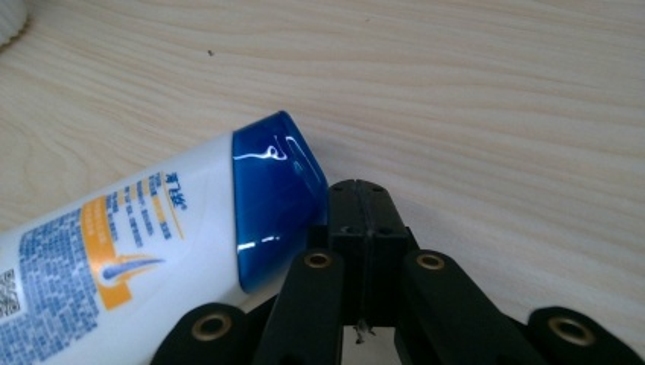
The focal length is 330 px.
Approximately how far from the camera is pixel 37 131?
0.554 ft

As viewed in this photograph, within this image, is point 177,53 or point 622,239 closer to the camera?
point 622,239

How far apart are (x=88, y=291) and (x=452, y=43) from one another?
0.18m

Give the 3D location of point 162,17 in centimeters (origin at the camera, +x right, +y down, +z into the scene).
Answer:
(-9.9, -10.2, 20.3)

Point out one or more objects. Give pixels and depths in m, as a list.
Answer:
- bottle (154,234): 0.097 m

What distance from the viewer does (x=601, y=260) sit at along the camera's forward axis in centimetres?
11.0

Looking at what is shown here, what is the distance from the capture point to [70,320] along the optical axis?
9.0cm

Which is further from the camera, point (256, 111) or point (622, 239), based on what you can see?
point (256, 111)

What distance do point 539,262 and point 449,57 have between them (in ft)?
0.33

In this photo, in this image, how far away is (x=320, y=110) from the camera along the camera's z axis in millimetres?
154

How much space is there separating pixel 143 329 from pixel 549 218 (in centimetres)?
13.8

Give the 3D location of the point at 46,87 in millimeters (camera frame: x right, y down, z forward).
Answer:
(-155, -53, 184)

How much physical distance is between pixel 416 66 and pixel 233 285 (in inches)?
5.03

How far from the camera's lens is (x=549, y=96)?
142 millimetres

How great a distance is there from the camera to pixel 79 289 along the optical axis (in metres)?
0.09

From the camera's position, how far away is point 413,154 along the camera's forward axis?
0.451 ft

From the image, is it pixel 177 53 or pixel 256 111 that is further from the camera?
pixel 177 53

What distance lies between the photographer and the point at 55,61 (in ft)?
0.64
